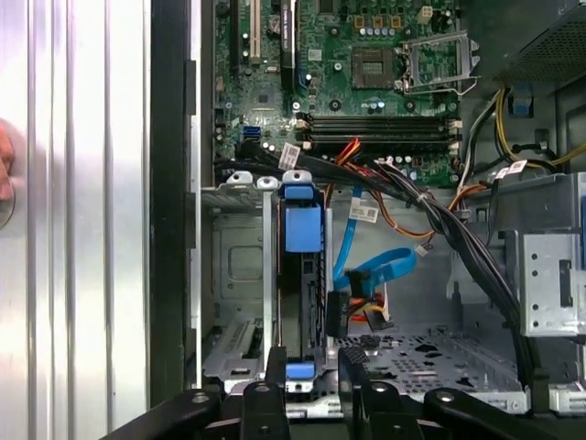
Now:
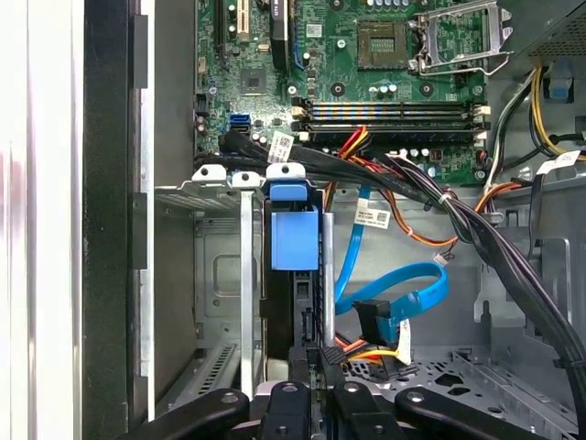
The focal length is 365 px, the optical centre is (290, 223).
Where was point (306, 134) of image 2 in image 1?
[308, 143]
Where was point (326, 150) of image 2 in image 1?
[325, 157]
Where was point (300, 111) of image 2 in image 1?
[303, 124]
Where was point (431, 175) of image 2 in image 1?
[413, 178]
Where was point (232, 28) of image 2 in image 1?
[245, 53]
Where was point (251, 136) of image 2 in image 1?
[261, 144]
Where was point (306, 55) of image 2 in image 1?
[308, 76]
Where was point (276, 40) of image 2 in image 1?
[285, 68]
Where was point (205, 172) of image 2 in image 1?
[236, 177]
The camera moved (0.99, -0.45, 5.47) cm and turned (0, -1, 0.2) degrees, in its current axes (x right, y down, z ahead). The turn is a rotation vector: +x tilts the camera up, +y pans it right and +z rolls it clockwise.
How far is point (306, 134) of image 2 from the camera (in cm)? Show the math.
Match in image 1: (308, 143)
Lens distortion: small
Without the rotation = (308, 143) rotated by (0, 1, -0.2) degrees = (314, 143)
Shift in y = 143 - 134 = 9 px, too small to triangulate
Depth by eye ≈ 28.6 cm
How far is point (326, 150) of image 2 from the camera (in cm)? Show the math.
Match in image 1: (325, 157)
Lens distortion: small
Without the rotation = (325, 157) rotated by (0, 1, -0.2) degrees = (331, 157)
Shift in y = 157 - 150 = 7 px, too small to triangulate
Depth by eye ≈ 29.4 cm
